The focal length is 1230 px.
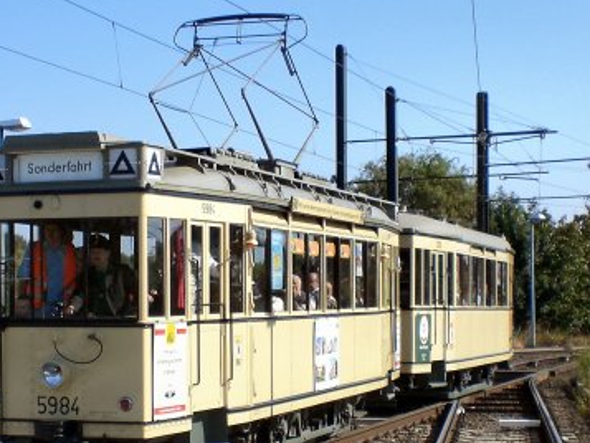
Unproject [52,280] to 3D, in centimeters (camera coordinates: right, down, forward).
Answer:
(-249, 60, 1250)

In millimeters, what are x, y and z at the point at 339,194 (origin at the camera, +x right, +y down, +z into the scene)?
(648, -390, 18094)

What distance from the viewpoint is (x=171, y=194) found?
1240 cm

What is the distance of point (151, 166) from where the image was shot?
12158mm

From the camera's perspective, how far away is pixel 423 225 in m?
22.6

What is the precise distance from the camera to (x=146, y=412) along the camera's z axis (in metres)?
11.9

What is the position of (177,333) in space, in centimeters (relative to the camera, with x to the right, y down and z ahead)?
(-118, 113, 1235)

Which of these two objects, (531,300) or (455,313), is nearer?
(455,313)

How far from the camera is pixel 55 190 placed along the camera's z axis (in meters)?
12.4

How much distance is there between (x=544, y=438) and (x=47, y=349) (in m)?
8.80

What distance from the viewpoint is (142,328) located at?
39.0 ft

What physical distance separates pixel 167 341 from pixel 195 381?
2.39ft

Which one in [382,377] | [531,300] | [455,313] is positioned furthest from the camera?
[531,300]

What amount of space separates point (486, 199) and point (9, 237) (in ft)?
88.3

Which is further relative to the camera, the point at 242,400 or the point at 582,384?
the point at 582,384

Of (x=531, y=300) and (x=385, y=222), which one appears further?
(x=531, y=300)

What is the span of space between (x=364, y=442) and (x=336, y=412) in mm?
612

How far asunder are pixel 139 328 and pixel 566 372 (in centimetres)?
2584

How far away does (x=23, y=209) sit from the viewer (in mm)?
12517

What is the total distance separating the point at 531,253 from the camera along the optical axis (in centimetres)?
4780

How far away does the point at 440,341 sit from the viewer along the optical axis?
23341mm

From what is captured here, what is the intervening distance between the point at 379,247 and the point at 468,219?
170 ft

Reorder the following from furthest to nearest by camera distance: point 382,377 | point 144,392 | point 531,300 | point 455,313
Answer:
1. point 531,300
2. point 455,313
3. point 382,377
4. point 144,392
